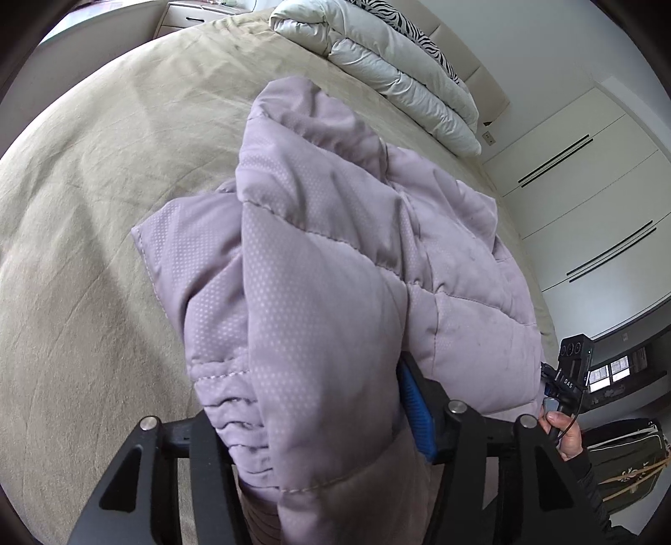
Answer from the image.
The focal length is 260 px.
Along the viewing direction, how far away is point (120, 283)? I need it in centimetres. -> ~9.0 centimetres
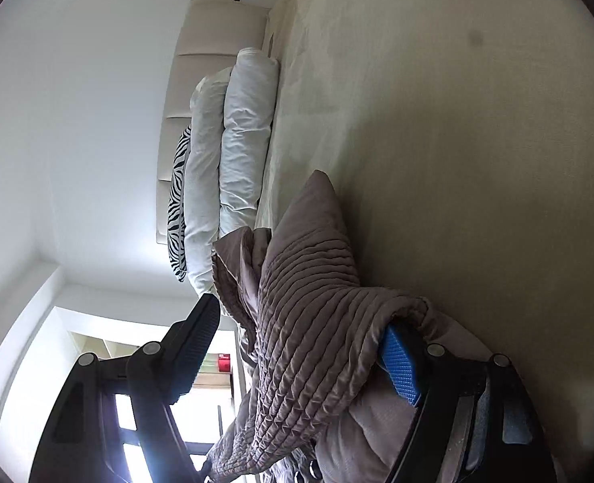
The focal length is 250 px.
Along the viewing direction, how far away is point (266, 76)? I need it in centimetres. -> ~52.4 centimetres
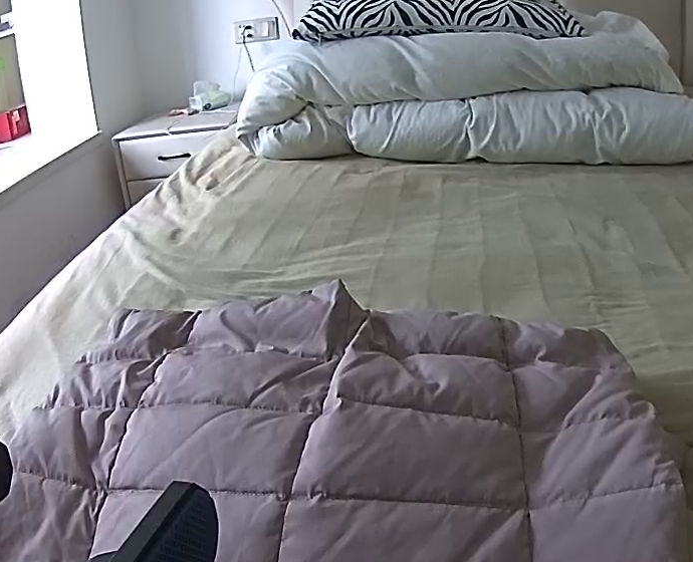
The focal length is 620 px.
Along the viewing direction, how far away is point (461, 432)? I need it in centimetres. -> ~37.4 centimetres
